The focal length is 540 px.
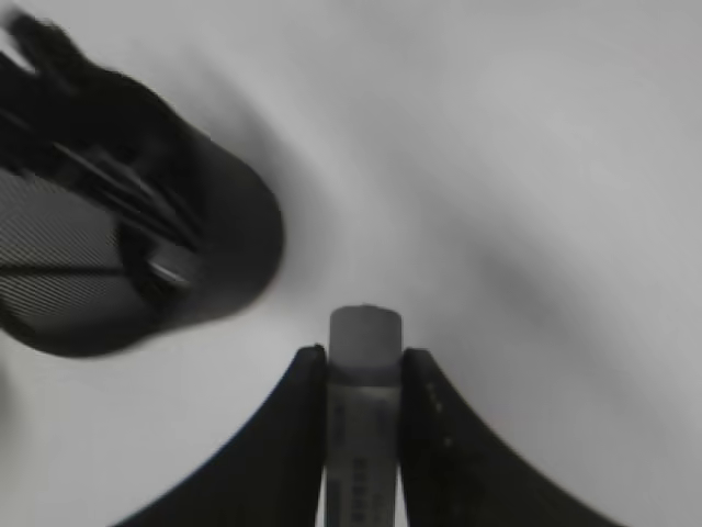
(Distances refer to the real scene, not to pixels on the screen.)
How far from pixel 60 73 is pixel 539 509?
170 mm

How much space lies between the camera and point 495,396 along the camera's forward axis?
0.25m

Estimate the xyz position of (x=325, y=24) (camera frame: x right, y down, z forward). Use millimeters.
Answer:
(-13, -109, 268)

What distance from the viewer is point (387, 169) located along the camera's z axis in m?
0.26

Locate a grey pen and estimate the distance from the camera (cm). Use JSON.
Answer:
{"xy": [362, 440], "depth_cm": 11.2}

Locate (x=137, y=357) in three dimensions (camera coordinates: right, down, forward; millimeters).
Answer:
(-104, 55, 265)

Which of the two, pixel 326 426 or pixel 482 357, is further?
pixel 482 357

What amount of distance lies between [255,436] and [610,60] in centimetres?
24.9

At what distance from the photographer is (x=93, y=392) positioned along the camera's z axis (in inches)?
10.43

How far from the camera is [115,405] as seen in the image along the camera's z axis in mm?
263

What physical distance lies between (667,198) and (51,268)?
26.3 centimetres

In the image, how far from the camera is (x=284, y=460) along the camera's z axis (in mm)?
76

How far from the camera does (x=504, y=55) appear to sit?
0.854 ft

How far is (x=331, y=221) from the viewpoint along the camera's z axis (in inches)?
10.32

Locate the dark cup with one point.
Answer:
(122,265)

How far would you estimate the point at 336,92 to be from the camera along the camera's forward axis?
10.47 inches

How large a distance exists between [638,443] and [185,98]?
268 mm

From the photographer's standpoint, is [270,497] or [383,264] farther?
[383,264]

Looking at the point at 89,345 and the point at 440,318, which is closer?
the point at 89,345
